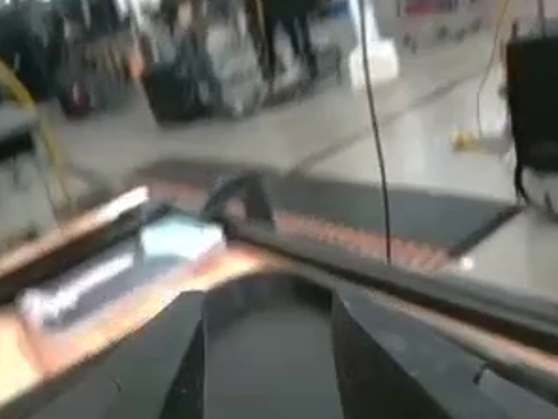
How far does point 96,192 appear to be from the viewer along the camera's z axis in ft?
12.41

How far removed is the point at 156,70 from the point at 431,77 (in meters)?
2.08

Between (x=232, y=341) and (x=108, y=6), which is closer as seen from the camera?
(x=232, y=341)

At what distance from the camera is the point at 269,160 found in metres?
3.44

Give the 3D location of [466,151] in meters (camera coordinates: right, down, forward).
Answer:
(0.845, -0.266, 2.844)

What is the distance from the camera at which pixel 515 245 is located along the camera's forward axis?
2002 mm

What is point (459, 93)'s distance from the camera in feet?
12.00

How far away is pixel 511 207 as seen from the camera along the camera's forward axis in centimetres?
224.3

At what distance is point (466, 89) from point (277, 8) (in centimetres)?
164.4

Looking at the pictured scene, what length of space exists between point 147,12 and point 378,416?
5231 mm

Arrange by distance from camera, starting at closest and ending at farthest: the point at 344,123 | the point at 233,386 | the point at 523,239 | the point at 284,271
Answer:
the point at 233,386 < the point at 284,271 < the point at 523,239 < the point at 344,123

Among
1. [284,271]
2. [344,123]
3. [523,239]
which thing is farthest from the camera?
[344,123]

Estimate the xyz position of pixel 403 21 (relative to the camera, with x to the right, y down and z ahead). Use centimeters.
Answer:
(98.1, -151.1, 496.2)

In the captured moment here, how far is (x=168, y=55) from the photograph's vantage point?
15.574 ft

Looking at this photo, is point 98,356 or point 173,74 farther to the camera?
point 173,74

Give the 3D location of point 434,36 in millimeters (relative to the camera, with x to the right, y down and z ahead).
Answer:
(1275, -1434, 5141)

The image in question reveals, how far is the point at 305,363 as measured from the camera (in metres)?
0.45

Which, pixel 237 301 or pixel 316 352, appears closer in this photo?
pixel 316 352

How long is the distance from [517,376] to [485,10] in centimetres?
477.7

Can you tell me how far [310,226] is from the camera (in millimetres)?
2543

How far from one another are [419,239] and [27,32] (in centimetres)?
399.9

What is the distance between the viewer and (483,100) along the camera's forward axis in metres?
3.43

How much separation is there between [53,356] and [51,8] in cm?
496.3
